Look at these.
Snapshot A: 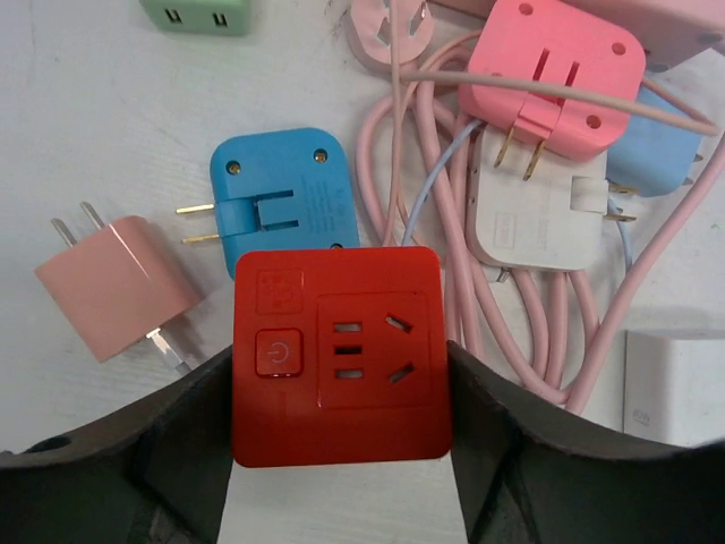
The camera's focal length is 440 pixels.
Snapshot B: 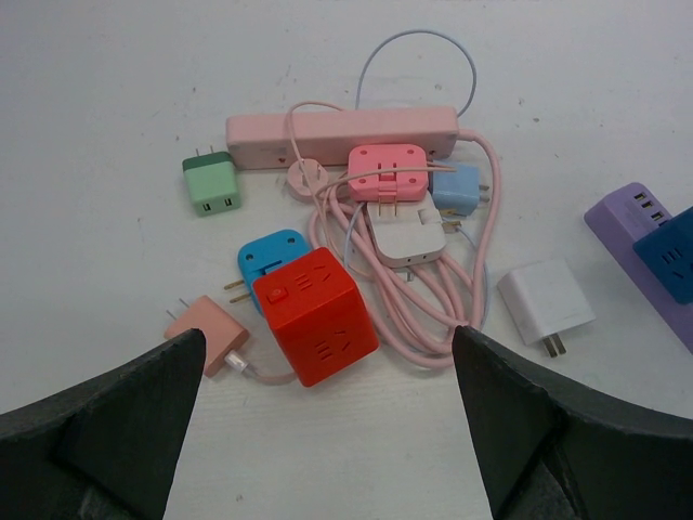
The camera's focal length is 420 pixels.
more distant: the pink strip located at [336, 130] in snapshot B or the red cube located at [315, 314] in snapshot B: The pink strip.
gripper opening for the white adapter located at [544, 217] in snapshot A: 5.8 cm.
